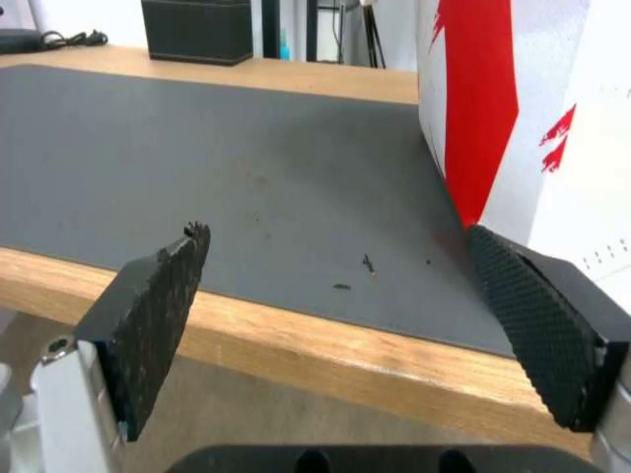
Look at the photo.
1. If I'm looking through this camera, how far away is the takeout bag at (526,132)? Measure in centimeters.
16.2 cm
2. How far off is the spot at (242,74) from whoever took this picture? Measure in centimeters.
63.6 cm
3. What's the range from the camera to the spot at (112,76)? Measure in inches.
22.9 in
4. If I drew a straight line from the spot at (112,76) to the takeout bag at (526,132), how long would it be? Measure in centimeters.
66.2 cm
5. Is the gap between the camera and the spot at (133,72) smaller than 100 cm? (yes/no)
yes
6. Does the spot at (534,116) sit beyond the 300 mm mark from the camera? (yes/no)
no
